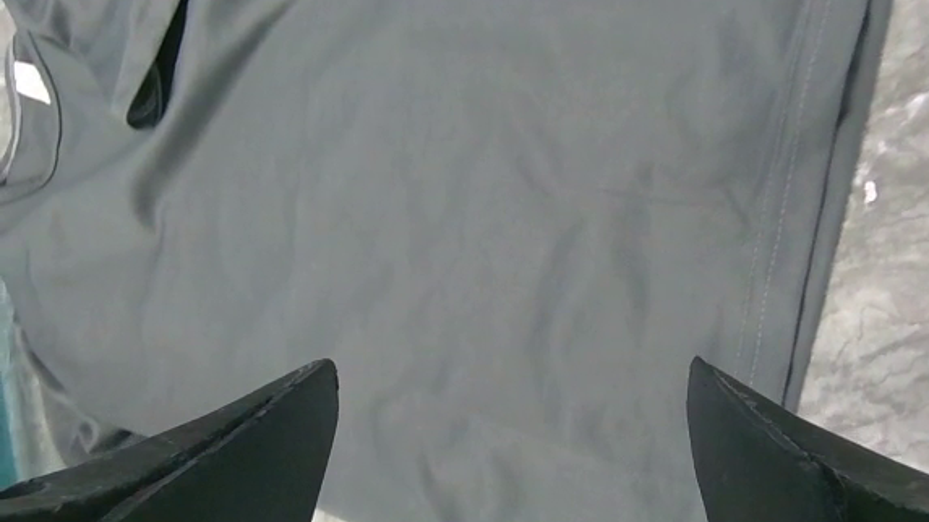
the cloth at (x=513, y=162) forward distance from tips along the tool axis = 14.7 centimetres.
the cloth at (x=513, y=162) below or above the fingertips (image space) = Above.
